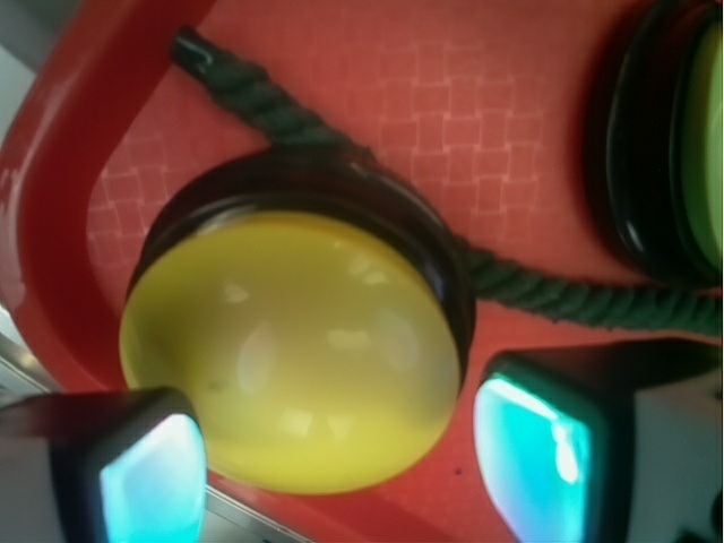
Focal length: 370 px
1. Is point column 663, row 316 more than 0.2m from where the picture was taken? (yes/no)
No.
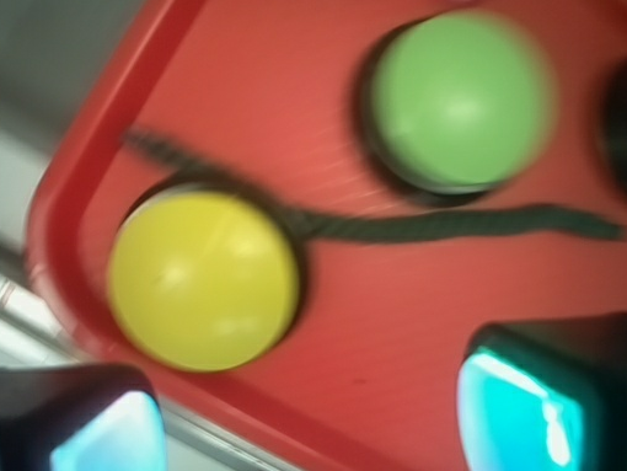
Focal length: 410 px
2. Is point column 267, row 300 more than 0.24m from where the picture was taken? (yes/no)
No.
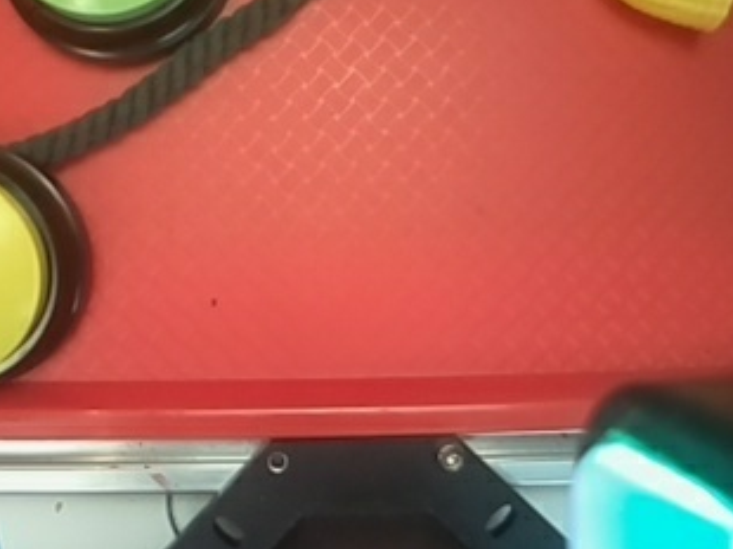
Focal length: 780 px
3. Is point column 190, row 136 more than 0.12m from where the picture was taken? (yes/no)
Yes.
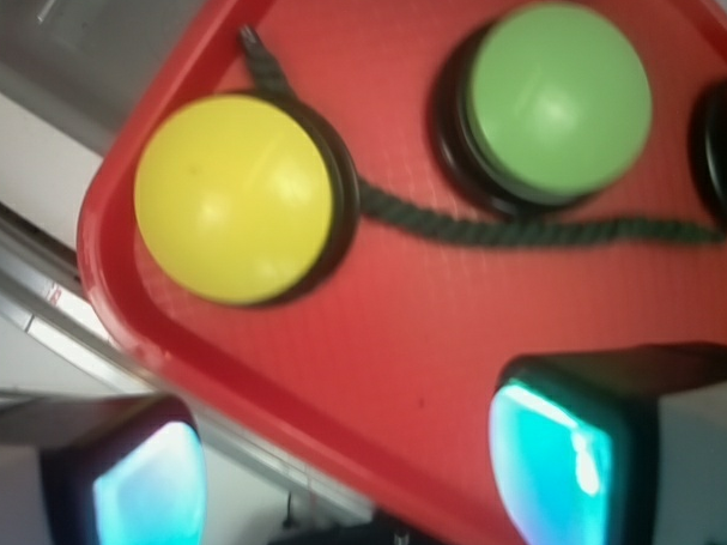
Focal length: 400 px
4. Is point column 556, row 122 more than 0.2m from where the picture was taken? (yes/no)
No.
